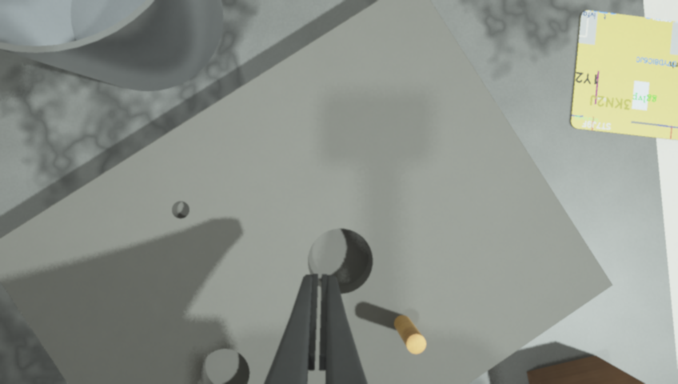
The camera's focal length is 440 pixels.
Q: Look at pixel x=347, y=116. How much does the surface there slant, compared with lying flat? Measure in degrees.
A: around 0 degrees
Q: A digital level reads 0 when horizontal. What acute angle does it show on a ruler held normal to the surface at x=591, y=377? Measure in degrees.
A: around 0 degrees
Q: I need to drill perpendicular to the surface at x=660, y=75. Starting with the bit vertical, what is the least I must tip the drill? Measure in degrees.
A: around 0 degrees
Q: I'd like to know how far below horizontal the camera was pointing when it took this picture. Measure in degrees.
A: around 87 degrees
